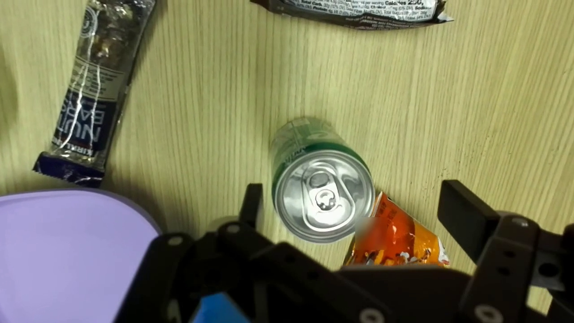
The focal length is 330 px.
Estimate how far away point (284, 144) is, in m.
0.212
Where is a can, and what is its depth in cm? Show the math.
Pixel: (321, 186)
Edges: (279, 216), (350, 148)
Size in the image = √((350 − 279)² + (216 − 148)²) = 98 px
Physical size ≈ 5.1 cm
Depth = focal length × physical size / size in the image = 330 × 5.1 / 98 = 17.2 cm
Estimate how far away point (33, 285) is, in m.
0.294
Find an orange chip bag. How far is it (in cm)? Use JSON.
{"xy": [395, 241], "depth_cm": 27.1}
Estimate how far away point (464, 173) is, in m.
0.296
